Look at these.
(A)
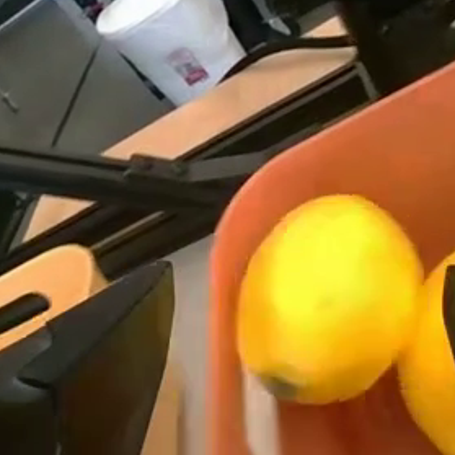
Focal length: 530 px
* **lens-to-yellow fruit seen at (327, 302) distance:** 5 in.
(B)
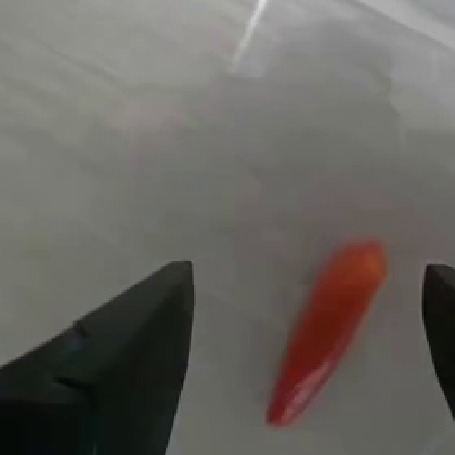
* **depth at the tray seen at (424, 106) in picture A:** 7 in.
